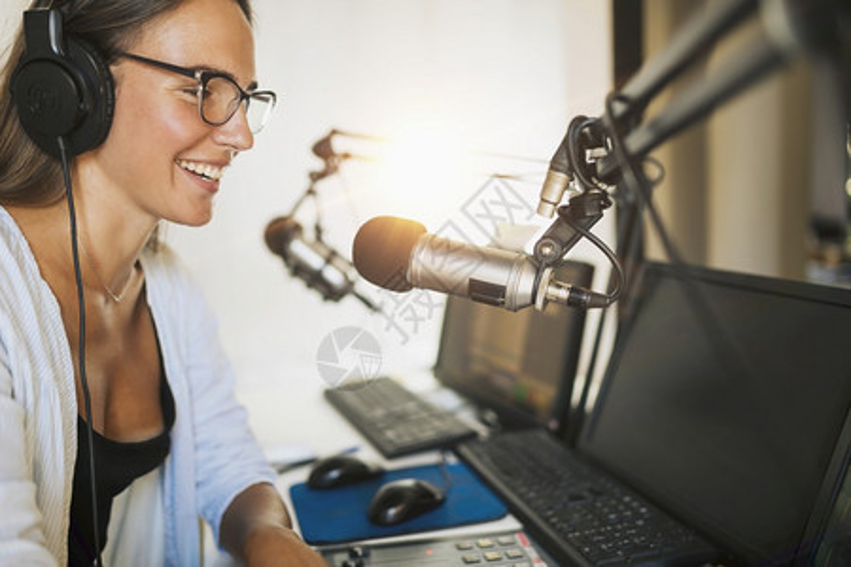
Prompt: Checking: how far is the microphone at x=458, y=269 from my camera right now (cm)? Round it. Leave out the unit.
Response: 76

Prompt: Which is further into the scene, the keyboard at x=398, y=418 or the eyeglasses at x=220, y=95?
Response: keyboard

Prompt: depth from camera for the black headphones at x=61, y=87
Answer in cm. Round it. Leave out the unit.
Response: 84

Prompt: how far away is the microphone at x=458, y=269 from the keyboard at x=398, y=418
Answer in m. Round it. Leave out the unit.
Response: 0.60

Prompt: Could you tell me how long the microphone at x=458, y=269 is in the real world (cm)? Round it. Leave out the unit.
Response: 21

